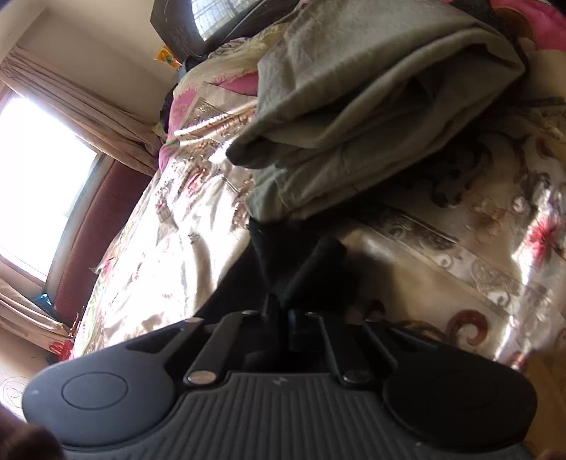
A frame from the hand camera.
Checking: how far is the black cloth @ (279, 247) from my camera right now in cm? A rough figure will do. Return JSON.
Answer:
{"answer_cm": 16}
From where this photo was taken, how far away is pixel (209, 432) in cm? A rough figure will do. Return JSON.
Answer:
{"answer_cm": 4}
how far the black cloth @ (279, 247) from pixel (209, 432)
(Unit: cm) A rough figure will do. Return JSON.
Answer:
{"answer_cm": 13}
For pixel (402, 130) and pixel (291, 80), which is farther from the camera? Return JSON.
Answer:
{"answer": "pixel (291, 80)"}
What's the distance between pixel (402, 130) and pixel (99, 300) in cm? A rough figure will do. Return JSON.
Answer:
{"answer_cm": 107}
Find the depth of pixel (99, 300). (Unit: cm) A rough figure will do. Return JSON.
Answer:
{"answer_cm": 82}
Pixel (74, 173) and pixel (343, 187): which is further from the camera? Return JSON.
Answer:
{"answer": "pixel (74, 173)"}
